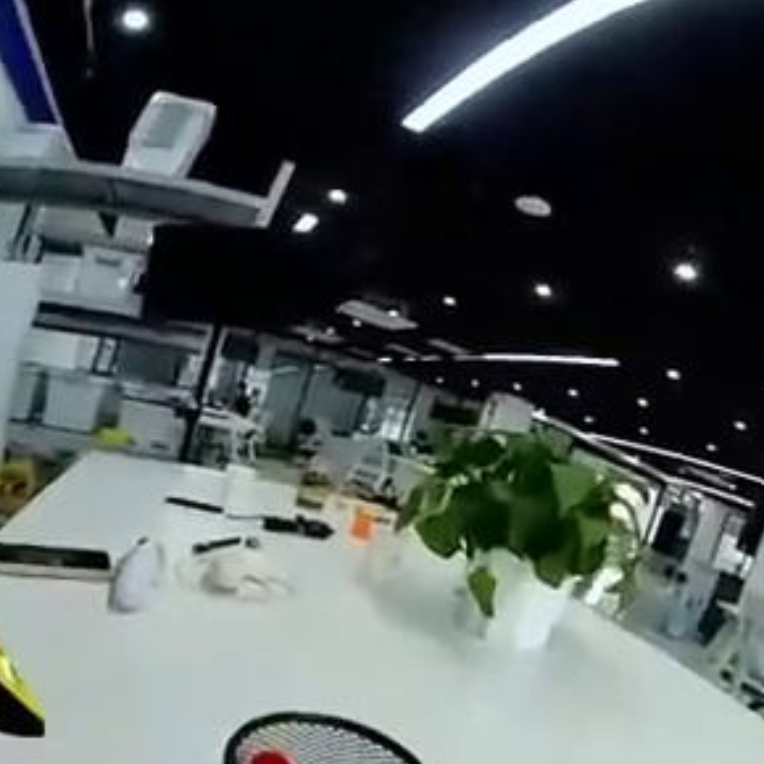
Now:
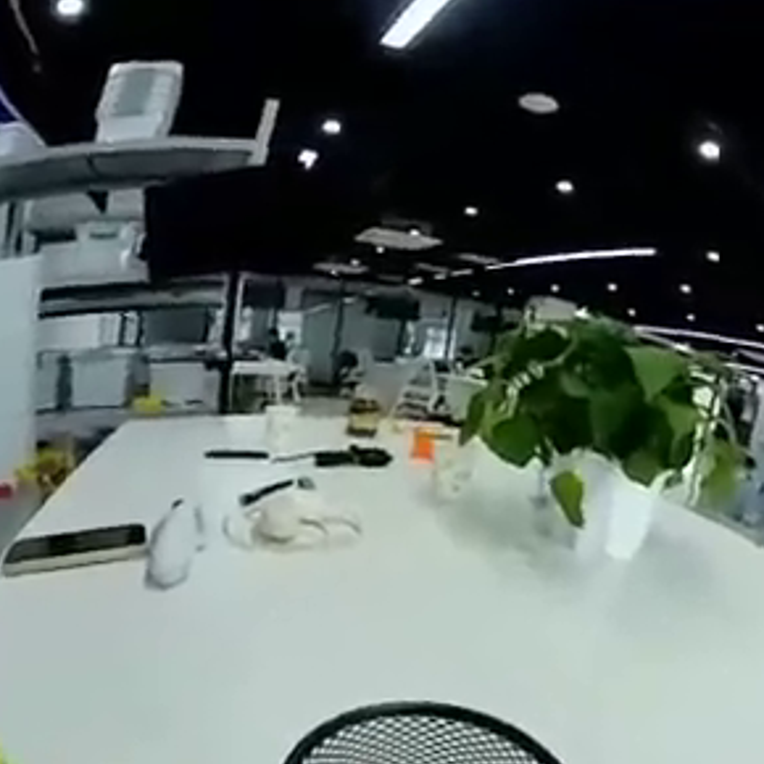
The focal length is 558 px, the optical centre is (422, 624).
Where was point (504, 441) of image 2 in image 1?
[432, 533]
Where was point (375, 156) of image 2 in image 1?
[370, 232]
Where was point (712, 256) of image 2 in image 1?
[672, 374]
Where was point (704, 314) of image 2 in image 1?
[657, 429]
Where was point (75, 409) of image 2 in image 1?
[43, 426]
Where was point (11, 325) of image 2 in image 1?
[8, 326]
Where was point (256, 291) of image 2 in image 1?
[233, 343]
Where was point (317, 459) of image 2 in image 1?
[265, 523]
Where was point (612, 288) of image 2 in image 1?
[572, 394]
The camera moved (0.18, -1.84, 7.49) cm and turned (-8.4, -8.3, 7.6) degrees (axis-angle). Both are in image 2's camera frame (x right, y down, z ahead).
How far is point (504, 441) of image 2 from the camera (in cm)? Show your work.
In image 1: (432, 533)
Lens distortion: too large to triangulate
Depth by eye ≈ 63.9 cm
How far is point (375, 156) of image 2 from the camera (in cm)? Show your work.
In image 1: (370, 232)
Lens distortion: too large to triangulate
Depth by eye ≈ 313.5 cm
